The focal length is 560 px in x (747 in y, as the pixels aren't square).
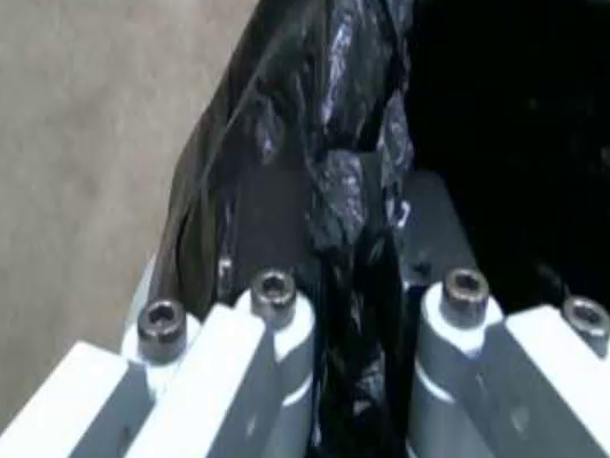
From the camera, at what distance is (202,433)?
0.070 metres

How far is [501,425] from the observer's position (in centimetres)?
8.6

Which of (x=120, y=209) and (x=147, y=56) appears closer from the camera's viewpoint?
(x=120, y=209)

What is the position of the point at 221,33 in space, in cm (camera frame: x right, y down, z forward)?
(-10.2, -18.2, 68.6)

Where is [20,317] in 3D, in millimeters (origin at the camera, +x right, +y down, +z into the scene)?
(-242, 56, 475)

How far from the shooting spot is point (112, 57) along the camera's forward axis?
2.021ft

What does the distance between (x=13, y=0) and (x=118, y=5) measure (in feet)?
0.379

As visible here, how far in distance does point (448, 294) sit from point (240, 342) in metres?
0.033

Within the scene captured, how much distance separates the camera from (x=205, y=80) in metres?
0.642

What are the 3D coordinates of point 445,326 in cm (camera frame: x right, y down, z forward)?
(2.2, 1.1, 9.1)

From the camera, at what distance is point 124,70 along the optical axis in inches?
24.17

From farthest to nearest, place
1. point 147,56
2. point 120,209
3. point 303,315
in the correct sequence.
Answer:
point 147,56 > point 120,209 > point 303,315

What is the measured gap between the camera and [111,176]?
556mm

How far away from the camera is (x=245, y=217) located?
0.347 feet

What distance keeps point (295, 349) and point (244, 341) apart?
0.43 inches

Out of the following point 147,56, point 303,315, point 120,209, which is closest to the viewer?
point 303,315

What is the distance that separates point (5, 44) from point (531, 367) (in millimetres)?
629

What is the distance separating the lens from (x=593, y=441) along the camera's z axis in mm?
68

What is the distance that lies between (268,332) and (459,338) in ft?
0.097

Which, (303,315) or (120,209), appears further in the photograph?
(120,209)

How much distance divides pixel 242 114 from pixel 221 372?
2.00 inches

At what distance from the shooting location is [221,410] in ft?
0.238
